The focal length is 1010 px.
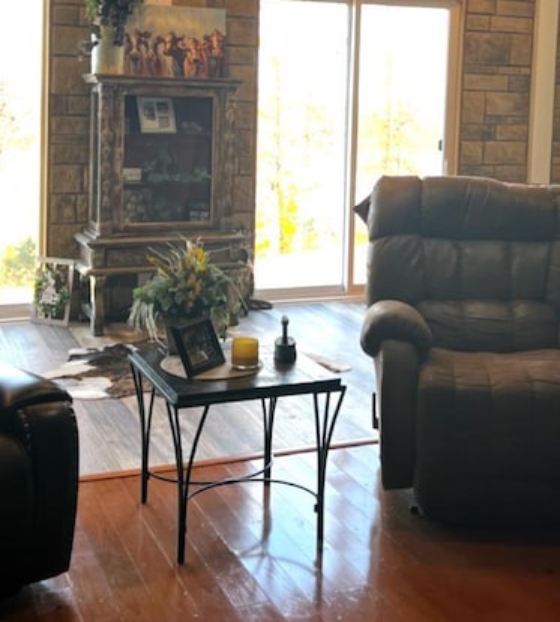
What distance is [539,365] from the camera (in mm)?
3208

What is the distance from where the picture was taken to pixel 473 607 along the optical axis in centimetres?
274

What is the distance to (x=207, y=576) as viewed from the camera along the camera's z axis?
9.42 feet

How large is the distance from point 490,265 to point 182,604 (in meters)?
1.80

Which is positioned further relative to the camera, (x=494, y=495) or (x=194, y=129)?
(x=194, y=129)

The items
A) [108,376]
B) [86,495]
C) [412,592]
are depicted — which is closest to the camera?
[412,592]

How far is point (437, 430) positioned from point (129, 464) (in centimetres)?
122

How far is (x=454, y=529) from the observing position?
10.6 feet

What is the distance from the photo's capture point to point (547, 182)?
738 centimetres

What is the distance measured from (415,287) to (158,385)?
1200 mm

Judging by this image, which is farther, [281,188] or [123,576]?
[281,188]

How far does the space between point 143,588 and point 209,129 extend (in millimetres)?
3827

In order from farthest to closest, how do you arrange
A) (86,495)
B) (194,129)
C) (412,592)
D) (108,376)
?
(194,129) > (108,376) > (86,495) > (412,592)

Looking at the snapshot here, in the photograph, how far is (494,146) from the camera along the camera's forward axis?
285 inches

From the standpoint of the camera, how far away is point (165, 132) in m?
6.04

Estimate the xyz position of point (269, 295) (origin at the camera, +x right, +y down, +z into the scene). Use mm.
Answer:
(-72, -109, 6928)

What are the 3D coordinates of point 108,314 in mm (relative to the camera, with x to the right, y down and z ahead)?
(-1009, 21, 5952)

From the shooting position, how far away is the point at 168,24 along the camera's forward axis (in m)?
5.97

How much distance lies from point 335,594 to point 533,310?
4.79 ft

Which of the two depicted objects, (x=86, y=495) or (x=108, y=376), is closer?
(x=86, y=495)

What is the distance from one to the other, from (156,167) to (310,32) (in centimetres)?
157

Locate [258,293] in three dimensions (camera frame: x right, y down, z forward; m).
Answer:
(-0.14, -0.12, 6.90)

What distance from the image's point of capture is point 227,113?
612 centimetres
